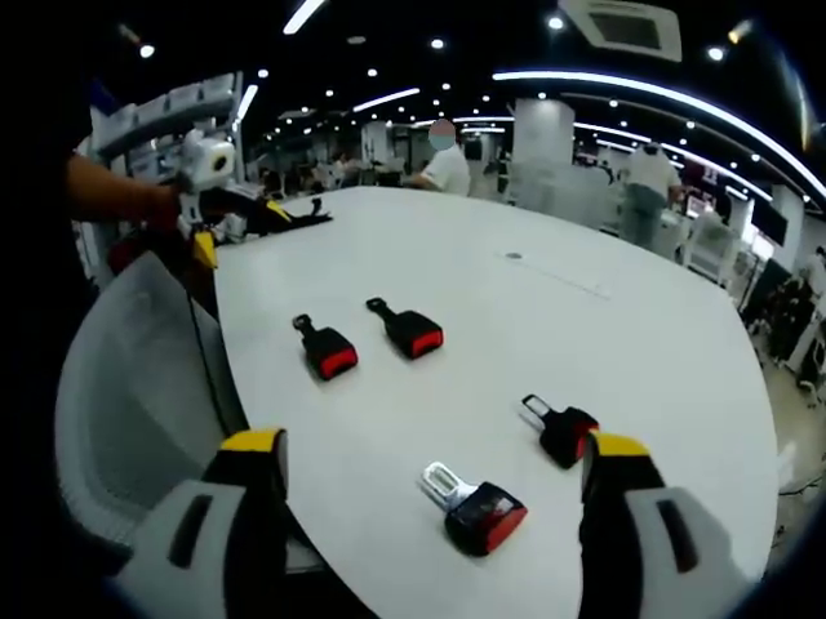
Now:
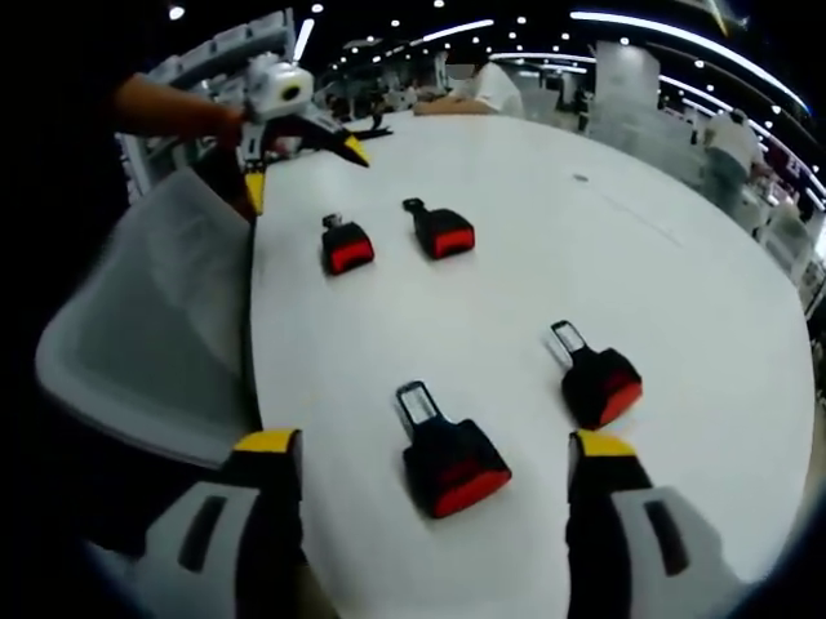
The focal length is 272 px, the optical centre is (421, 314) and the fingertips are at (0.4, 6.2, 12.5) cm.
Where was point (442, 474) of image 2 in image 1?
[482, 519]
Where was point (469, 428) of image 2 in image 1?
[488, 487]
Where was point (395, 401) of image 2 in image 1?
[421, 483]
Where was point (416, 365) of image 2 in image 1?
[423, 449]
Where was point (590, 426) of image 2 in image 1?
[568, 465]
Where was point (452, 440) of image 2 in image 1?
[479, 495]
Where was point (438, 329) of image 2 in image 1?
[432, 420]
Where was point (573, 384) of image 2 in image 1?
[548, 440]
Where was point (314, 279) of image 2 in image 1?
[306, 384]
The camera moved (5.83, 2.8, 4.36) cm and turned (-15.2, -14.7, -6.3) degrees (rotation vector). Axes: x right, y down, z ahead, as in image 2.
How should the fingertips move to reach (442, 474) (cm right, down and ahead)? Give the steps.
Match in image 1: (482, 519)
Lens distortion: too large to triangulate
Estimated depth ≈ 12.0 cm
Right of the camera ≈ 1.1 cm
Down from the camera ≈ 8.1 cm
Offset = (right, down, depth) - fingertips = (1.1, 8.1, 12.0) - (0.4, 6.2, 12.5) = (0.7, 1.9, -0.5) cm
Is that point where the fingertips would close? no
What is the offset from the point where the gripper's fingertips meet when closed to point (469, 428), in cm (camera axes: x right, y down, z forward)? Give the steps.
Match in image 1: (488, 487)
Lens distortion: too large to triangulate
Estimated depth ≈ 13.9 cm
Right of the camera ≈ 2.6 cm
Down from the camera ≈ 6.3 cm
Offset = (right, down, depth) - fingertips = (2.6, 6.3, 13.9) - (0.4, 6.2, 12.5) = (2.2, 0.1, 1.4) cm
Is that point where the fingertips would close? maybe
